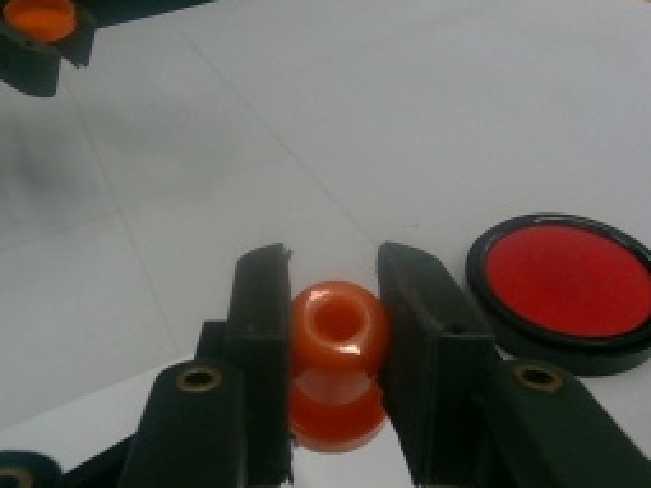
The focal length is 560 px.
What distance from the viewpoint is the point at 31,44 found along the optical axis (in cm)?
20.7

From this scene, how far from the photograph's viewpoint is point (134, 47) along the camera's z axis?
0.406 m

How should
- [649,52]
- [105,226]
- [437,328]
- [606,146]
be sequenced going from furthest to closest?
[649,52] > [606,146] > [105,226] > [437,328]

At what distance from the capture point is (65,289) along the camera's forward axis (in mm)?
226

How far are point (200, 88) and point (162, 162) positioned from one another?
0.082 m

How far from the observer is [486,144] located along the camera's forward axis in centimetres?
29.0

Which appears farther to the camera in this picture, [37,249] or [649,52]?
[649,52]

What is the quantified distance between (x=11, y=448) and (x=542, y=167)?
25.1 centimetres

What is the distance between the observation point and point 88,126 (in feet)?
1.066

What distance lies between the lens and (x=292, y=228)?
0.248 meters

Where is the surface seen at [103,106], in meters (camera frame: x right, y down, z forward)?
(-0.141, -0.087, 0.343)

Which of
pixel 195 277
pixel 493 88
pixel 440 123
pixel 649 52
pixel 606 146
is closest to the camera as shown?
pixel 195 277

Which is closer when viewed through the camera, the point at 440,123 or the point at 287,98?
the point at 440,123

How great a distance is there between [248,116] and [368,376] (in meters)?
0.257

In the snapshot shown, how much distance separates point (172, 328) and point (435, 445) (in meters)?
0.152

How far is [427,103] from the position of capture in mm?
323

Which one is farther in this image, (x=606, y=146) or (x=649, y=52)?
(x=649, y=52)

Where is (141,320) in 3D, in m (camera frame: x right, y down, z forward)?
(-0.072, 0.030, 0.212)

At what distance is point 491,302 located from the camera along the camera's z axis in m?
0.194

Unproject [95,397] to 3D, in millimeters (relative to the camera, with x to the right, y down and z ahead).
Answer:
(-80, 53, 187)

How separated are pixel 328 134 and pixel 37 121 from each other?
7.20 inches

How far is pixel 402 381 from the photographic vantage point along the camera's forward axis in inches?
3.24
